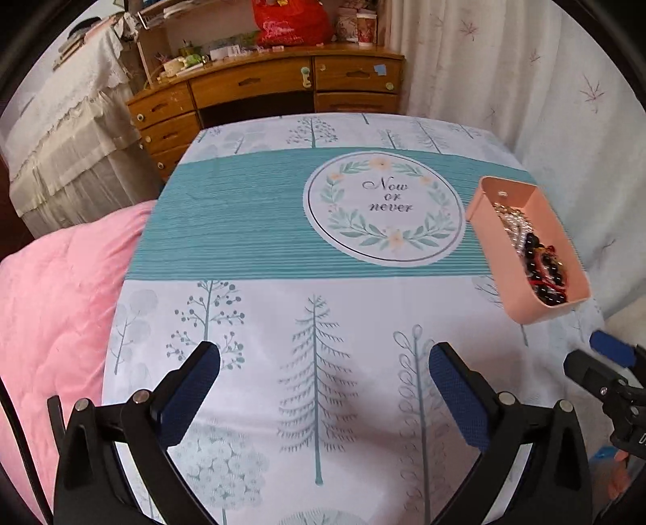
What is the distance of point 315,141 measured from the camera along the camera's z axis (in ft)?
1.171

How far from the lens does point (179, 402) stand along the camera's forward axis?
69 millimetres

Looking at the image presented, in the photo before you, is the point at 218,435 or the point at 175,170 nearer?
the point at 218,435

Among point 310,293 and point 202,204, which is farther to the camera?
point 202,204

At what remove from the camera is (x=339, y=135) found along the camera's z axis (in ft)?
1.194

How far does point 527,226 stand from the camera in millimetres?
238

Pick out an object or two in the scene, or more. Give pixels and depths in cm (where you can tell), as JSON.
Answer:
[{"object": "jewelry", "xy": [537, 259]}, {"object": "pink quilt", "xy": [53, 315]}, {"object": "wooden desk", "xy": [263, 93], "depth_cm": 75.6}, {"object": "curtain", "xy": [525, 73]}, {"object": "tablecloth", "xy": [315, 323], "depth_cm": 20.9}, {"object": "pink tray", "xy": [497, 250], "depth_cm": 21.3}]

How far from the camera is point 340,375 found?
0.186m

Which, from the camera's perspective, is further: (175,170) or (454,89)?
(454,89)

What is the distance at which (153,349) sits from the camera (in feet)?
0.645

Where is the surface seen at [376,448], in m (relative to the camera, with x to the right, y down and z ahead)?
(0.042, 0.134, 0.153)

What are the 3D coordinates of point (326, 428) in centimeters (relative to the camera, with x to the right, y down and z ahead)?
(0.3, 11.8, 16.4)

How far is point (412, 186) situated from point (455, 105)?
0.509 meters

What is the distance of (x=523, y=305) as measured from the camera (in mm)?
177

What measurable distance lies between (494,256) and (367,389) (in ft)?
0.619

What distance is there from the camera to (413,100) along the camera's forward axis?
68.7 centimetres

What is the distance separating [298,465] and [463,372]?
14.8 centimetres

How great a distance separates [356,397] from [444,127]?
1.650 feet
